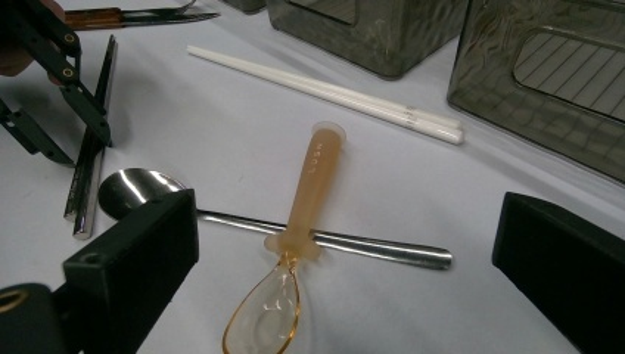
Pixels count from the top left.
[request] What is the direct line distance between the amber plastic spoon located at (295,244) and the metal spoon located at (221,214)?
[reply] Looks like 1.9 inches.
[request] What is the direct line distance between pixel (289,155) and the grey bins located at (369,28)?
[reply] Looks like 4.1 inches.
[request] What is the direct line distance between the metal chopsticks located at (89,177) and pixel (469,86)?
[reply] Looks like 9.5 inches.
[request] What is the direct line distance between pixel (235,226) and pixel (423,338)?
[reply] Looks like 4.0 inches.
